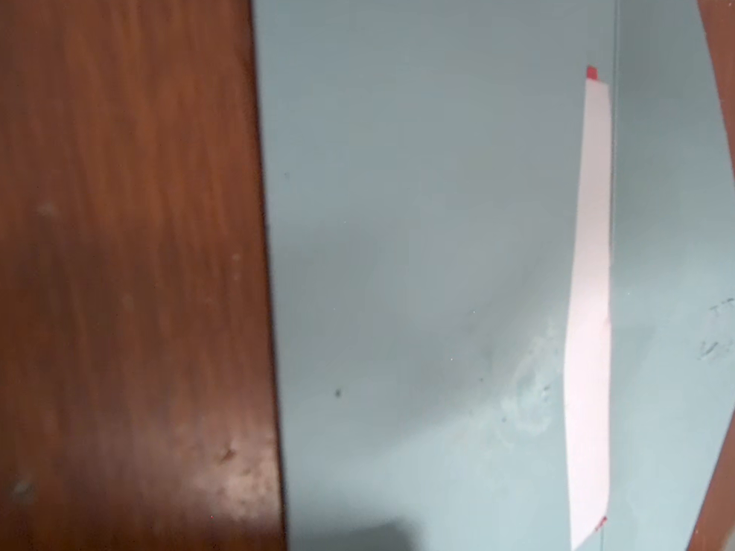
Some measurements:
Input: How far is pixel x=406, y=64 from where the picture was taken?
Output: Roughly 3.4in from the viewpoint.
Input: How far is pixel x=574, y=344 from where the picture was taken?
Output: Roughly 5.2in from the viewpoint.
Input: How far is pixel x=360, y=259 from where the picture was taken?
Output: Roughly 3.3in from the viewpoint.
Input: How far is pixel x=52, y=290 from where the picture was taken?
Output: Roughly 2.4in from the viewpoint.
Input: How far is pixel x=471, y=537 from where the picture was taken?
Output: Roughly 4.3in from the viewpoint.
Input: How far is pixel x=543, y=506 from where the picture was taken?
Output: Roughly 5.0in from the viewpoint.
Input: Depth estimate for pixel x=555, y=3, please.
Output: Around 4.6in.
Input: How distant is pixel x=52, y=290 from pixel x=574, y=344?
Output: Estimated: 4.6in.
